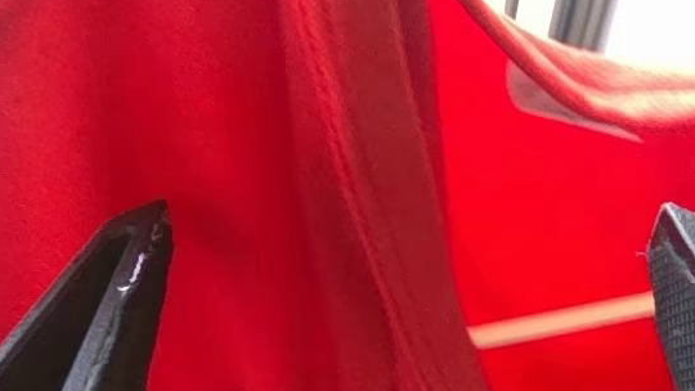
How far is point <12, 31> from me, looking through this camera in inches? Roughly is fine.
6 inches

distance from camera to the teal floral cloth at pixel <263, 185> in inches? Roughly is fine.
I can't see the teal floral cloth here.

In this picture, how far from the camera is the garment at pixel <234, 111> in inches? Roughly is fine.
6 inches

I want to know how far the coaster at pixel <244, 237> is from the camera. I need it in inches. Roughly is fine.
The camera can't see the coaster from here.

